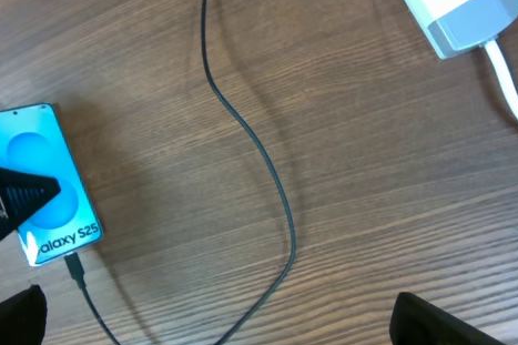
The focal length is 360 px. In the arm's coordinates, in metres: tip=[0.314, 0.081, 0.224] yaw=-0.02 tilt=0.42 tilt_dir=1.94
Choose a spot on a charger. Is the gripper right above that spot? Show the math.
Charger: at (293, 242)
Where the gripper would land: (262, 203)
Offset right in the image ~ 0.028 m
Offset up in the image ~ -0.033 m
Image right, in the arm's axes = (cos(yaw), sin(yaw)) = (cos(-0.02), sin(-0.02)) = (1.000, -0.020)
Image up, in the arm's axes = (-sin(yaw), cos(yaw)) = (0.020, 1.000)
Move = offset right * image right + offset up * image up = 0.028 * (1.000, -0.020) + (-0.033) * (0.020, 1.000) = (0.027, -0.034) m
New position = tip + move = (0.314, 0.081) + (0.027, -0.034) = (0.341, 0.047) m
Distance to move = sqrt(0.027**2 + (-0.034)**2) = 0.043 m
Lined up (within 0.02 m)? 0.043 >= 0.02, so no
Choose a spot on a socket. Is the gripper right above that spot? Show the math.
Socket: at (460, 6)
Where the gripper would land: (262, 203)
Offset right in the image ~ 0.147 m
Offset up in the image ~ 0.156 m
Image right, in the arm's axes = (cos(yaw), sin(yaw)) = (cos(-0.02), sin(-0.02)) = (1.000, -0.020)
Image up, in the arm's axes = (-sin(yaw), cos(yaw)) = (0.020, 1.000)
Move = offset right * image right + offset up * image up = 0.147 * (1.000, -0.020) + 0.156 * (0.020, 1.000) = (0.150, 0.153) m
New position = tip + move = (0.314, 0.081) + (0.150, 0.153) = (0.464, 0.234) m
Distance to move = sqrt(0.150**2 + 0.153**2) = 0.214 m
Lined up (within 0.02 m)? 0.214 >= 0.02, so no
